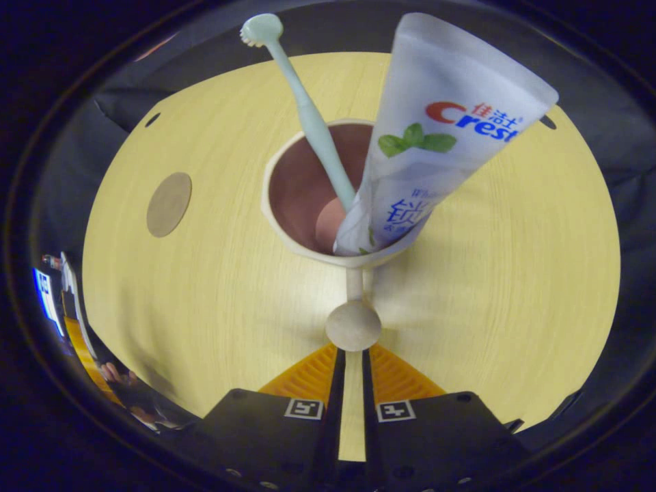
- Say whether the desk at (226, 307) is located less than 10 cm from the camera that shot this.
= No.
- If I'm looking through this camera, how far away is the spot at (468, 373)? Report lengths in centimeters.
= 14.6
- What's the distance from my viewpoint to the spot at (247, 239)? Report lengths in centimeters.
= 20.7
- Would the pale green toothbrush at (309, 115) be farther from the viewpoint than the spot at (450, 210)?
= No.
